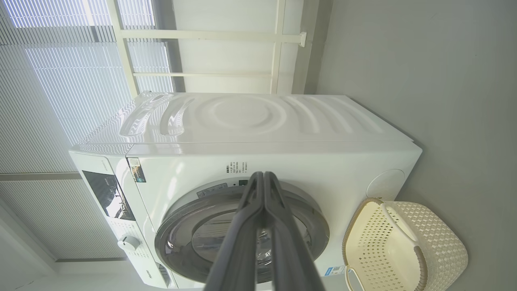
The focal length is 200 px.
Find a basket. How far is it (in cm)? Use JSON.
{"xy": [404, 251], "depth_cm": 57.6}
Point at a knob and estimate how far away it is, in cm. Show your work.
Location: (128, 243)
Edges: (119, 239), (137, 247)
Size in pixels = √((137 - 119)² + (247 - 239)²) = 20 px
Physical size ≈ 5.9 cm
Distance from the camera = focal length × physical size / size in pixels = 200 × 5.9 / 20 = 59.0 cm
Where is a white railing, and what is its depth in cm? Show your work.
Location: (277, 37)
Edges: (118, 48), (280, 48)
Size in pixels = 280 - 118 = 162 px
Physical size ≈ 94.2 cm
Distance from the camera = focal length × physical size / size in pixels = 200 × 94.2 / 162 = 116.3 cm
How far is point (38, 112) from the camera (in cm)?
136.9
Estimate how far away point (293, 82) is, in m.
1.396
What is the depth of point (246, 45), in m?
1.247
